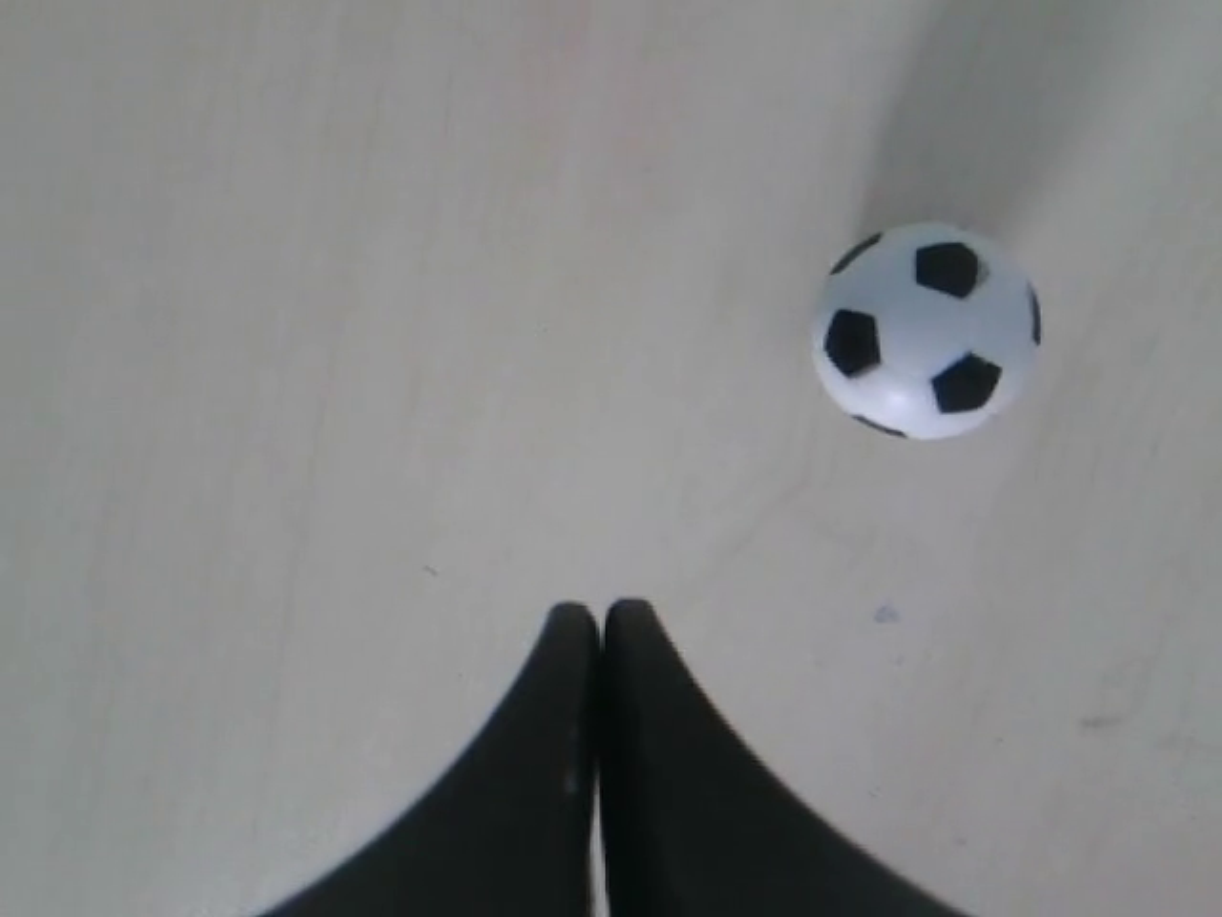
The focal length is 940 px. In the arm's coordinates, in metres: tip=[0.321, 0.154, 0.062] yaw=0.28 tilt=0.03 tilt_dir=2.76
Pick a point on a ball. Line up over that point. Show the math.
Ball: pixel (927, 323)
Where the gripper would land: (610, 463)
Error right in the picture ≈ 0.046 m
Error up in the picture ≈ 0.038 m
Picture right, in the arm's axes = (cos(yaw), sin(yaw)) = (cos(0.28), sin(0.28)) = (0.961, 0.276)
Picture up, in the arm's axes = (-sin(yaw), cos(yaw)) = (-0.276, 0.961)
Move = error right × picture right + error up × picture up = 0.046 × (0.961, 0.276) + 0.038 × (-0.276, 0.961) = (0.034, 0.049) m
Goal = tip + move = (0.321, 0.154) + (0.034, 0.049) = (0.355, 0.203) m
Length of the move = √(0.034² + 0.049²) = 0.060 m
Lined up before moving (within 0.02 m)? 0.060 ≥ 0.02, so no
